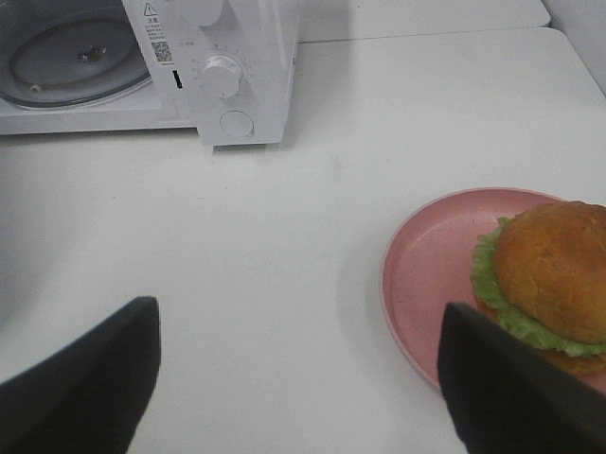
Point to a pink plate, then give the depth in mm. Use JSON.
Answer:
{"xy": [431, 273], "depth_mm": 396}

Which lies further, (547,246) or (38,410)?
(547,246)

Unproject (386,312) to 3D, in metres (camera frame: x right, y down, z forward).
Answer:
(0.063, 0.078, 0.358)

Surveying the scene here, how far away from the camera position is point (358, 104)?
1.869 feet

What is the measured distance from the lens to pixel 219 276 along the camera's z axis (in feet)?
1.40

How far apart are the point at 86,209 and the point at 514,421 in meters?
0.49

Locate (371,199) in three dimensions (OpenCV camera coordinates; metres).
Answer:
(0.067, -0.011, 0.468)

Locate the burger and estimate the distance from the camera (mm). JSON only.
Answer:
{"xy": [551, 273], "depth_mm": 293}

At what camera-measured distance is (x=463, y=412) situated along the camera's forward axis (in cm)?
10.9

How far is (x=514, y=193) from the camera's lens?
0.41 m

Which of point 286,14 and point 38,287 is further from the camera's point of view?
point 286,14

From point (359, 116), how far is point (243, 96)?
149 mm

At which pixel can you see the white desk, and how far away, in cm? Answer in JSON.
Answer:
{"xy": [311, 190], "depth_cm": 48.5}

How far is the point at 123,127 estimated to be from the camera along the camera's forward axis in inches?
21.39

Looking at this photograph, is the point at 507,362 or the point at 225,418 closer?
the point at 507,362

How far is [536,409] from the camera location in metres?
0.08

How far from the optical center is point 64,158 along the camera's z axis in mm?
557

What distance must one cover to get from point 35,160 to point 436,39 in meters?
0.53

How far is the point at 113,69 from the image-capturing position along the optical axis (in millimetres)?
556

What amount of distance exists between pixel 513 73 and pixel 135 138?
46.1 centimetres
